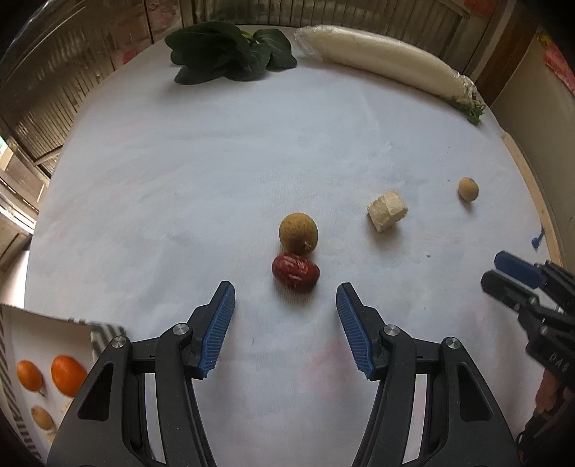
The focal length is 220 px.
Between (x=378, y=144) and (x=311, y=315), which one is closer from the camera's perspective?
(x=311, y=315)

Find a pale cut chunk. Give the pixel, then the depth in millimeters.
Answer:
(387, 216), 132 millimeters

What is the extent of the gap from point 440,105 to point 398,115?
0.433ft

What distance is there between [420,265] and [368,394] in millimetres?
99

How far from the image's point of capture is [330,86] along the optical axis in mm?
215

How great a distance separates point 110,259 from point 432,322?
0.791 ft

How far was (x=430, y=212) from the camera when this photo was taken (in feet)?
0.526

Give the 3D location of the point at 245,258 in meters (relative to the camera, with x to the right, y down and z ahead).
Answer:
(-0.024, 0.015, 0.136)

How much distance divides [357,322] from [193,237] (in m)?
0.111

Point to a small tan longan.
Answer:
(468,189)

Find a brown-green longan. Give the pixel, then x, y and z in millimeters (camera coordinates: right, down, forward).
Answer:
(298, 233), at (8, -1, 123)

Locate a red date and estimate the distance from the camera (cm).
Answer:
(295, 275), 11.8 cm

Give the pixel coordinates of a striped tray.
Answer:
(104,332)

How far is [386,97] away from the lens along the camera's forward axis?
22.0cm

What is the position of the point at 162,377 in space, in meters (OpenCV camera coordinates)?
(-0.038, 0.045, 0.051)

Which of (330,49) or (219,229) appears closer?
(219,229)

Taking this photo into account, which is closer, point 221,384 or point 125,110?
point 221,384

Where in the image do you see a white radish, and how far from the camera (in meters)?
(381, 61), 0.214 meters

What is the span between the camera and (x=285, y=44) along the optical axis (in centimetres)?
21.8

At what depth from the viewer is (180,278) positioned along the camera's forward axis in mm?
127

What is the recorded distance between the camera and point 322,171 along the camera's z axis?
16.5 centimetres

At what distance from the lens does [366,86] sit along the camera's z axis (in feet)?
0.739

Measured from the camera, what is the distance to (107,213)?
0.458 ft
